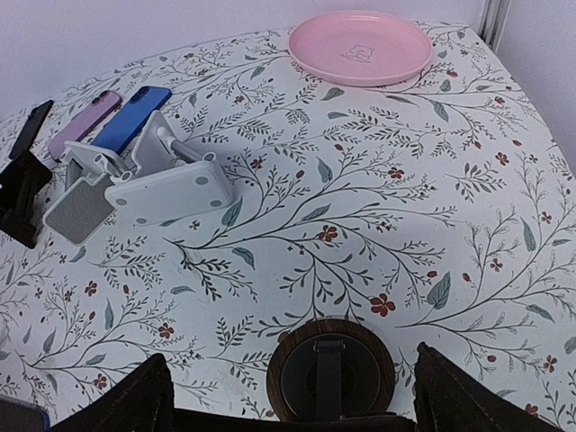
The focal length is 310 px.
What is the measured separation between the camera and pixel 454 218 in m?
0.25

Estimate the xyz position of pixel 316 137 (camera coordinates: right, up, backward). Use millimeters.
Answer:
(29, 81, -314)

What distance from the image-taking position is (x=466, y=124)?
0.974 ft

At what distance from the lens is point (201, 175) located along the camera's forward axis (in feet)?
0.78

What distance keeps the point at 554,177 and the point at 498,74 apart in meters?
0.18

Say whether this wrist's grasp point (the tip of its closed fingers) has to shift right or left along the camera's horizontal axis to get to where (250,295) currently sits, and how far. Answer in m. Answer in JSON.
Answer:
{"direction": "left", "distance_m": 0.032}

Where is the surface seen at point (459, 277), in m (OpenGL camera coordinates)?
(0.140, -0.052, -0.221)

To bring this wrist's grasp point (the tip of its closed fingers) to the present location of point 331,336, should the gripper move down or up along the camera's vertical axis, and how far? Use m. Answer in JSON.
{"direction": "down", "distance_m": 0.035}

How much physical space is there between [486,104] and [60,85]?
775mm

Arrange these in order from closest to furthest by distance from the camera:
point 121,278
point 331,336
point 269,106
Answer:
point 331,336 → point 121,278 → point 269,106

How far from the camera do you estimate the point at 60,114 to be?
0.45m

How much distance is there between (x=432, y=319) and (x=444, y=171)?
0.470ft

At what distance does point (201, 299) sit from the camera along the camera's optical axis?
9.66 inches

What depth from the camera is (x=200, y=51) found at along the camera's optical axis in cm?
45.1

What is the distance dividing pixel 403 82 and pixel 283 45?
194 mm

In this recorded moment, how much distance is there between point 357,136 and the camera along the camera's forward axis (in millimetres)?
307

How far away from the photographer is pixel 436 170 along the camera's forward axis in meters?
0.27

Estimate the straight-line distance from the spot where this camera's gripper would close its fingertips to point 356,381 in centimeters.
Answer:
11.9

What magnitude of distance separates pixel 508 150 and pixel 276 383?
0.33m

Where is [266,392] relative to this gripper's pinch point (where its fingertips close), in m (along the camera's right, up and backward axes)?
(-0.018, -0.080, -0.108)

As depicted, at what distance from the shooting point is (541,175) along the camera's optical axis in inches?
9.94

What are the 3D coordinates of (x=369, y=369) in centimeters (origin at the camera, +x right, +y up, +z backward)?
(5.5, -10.7, -18.8)

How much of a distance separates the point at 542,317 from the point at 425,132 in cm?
21.8

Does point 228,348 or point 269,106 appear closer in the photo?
point 228,348

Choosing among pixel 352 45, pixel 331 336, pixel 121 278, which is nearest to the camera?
pixel 331 336

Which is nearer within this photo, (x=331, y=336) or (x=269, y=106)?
(x=331, y=336)

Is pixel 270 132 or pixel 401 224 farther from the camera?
pixel 270 132
